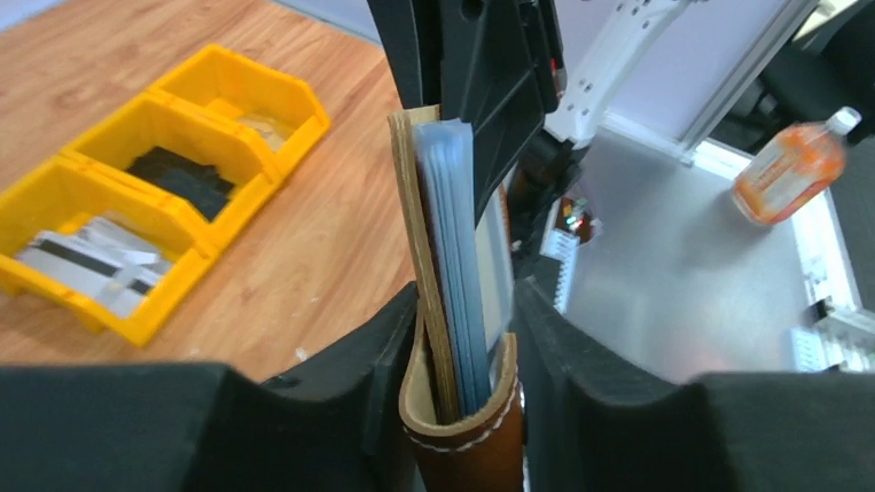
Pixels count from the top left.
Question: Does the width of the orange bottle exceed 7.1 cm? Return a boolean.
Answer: True

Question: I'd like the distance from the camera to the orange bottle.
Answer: 73.7 cm

